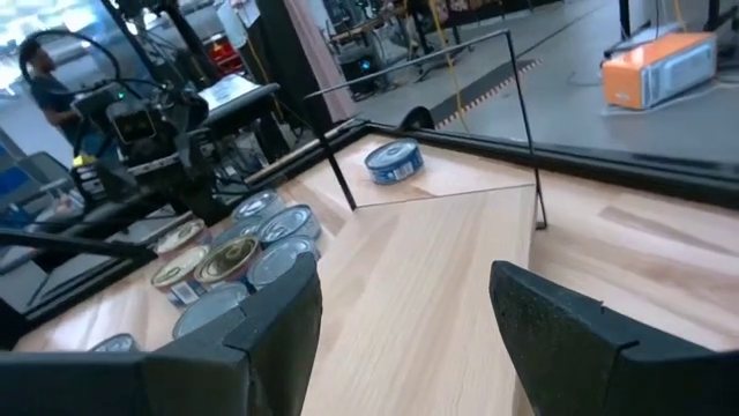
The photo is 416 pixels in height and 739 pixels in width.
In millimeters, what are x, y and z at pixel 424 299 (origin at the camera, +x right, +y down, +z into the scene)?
(35, 63, 267)

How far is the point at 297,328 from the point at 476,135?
1.719 feet

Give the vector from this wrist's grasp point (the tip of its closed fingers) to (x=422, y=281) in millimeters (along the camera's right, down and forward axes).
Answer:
(25, 35, 176)

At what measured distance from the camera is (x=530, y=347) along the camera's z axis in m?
0.085

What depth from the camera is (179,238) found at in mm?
591

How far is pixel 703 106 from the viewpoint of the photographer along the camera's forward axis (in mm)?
1939

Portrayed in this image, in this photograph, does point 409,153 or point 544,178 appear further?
point 409,153

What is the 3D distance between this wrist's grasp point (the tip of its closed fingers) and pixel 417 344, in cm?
14.4

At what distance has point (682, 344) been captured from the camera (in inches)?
2.37

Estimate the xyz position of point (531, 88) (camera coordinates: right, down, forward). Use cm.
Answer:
(129.3, -100.8, 309.0)

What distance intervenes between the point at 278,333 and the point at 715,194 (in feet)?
1.181

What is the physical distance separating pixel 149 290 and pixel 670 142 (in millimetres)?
2203

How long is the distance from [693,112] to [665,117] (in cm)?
11.4

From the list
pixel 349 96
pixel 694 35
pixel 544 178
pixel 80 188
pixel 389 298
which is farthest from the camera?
pixel 349 96

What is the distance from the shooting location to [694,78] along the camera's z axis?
211.5 centimetres

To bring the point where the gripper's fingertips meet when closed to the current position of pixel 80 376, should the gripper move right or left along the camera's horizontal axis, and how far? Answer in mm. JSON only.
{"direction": "left", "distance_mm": 38}

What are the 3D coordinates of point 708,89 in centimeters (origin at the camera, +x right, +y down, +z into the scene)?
(184.2, -66.9, 205.7)

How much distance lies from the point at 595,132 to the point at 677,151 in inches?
18.56

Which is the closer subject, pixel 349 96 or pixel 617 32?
pixel 617 32

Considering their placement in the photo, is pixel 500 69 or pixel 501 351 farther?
pixel 500 69

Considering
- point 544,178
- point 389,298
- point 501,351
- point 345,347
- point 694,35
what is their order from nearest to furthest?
point 501,351
point 345,347
point 389,298
point 544,178
point 694,35

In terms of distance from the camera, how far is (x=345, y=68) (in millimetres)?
4808

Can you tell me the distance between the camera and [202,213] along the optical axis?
0.712m

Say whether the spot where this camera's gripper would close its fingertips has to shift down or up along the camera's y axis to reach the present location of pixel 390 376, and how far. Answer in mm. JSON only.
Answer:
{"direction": "down", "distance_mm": 80}

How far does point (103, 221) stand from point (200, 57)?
0.746m

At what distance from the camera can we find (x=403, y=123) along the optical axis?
2.297ft

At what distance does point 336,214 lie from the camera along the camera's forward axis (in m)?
0.553
